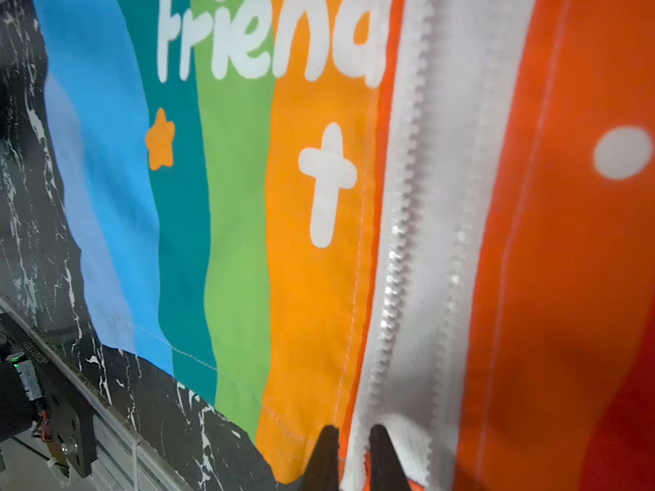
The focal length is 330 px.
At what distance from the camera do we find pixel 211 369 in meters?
0.161

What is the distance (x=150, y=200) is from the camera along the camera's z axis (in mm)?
162

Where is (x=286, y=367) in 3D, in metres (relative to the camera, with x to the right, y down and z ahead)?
(-0.015, 0.042, 0.125)

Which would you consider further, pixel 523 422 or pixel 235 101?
pixel 235 101

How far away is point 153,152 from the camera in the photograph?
6.06 inches

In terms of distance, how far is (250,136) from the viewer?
115 mm

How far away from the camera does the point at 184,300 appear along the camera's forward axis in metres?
0.162

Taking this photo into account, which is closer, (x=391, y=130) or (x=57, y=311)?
(x=391, y=130)

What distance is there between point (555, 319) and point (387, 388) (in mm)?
49

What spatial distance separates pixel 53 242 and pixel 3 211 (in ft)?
0.367

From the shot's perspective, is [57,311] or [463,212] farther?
[57,311]

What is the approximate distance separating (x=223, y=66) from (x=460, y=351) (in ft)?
0.370

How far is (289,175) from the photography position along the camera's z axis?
108 mm

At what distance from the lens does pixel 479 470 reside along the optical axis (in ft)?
0.279

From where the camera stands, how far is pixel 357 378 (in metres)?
0.102

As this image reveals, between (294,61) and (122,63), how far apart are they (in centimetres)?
10.1

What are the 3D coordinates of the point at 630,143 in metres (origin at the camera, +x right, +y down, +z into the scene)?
(0.055, -0.017, 0.056)

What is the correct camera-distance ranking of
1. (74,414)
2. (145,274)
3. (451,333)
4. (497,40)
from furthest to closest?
(74,414)
(145,274)
(451,333)
(497,40)

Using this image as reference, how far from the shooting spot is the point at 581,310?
0.218 feet

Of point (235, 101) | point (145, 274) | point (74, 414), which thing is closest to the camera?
point (235, 101)

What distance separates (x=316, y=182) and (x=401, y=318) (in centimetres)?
4.5

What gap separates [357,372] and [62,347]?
308 mm

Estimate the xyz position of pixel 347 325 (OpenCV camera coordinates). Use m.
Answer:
(0.007, 0.023, 0.103)
